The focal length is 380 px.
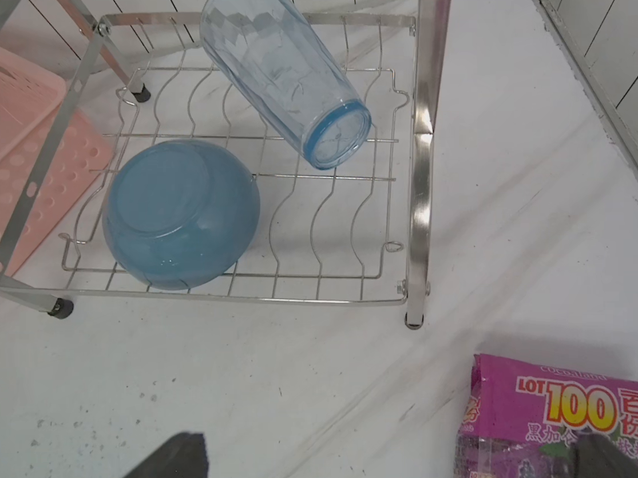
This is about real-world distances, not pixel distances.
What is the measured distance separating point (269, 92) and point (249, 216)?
87 mm

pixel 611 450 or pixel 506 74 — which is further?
pixel 506 74

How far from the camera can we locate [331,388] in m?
0.314

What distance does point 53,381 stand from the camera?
367 millimetres

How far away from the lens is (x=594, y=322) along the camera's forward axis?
0.285 m

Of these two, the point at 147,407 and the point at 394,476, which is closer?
the point at 394,476

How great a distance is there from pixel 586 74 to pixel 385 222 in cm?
33.2

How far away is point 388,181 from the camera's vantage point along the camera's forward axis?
37.4 centimetres

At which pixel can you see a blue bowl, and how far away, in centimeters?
(182, 212), 28.9 centimeters

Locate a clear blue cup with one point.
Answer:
(282, 70)

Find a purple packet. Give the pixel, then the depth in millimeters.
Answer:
(568, 407), 219 millimeters

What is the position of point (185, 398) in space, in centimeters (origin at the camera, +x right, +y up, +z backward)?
(-10.3, -11.9, -33.7)

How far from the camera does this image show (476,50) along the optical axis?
0.419 metres

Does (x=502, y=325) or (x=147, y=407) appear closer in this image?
(x=502, y=325)

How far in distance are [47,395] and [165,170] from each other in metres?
0.206

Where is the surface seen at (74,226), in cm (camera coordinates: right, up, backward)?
(-23.0, 1.2, -42.5)

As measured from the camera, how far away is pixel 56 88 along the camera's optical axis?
383 millimetres

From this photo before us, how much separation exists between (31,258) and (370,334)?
32.7cm

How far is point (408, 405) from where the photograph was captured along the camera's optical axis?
0.971 feet

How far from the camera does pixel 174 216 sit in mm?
288
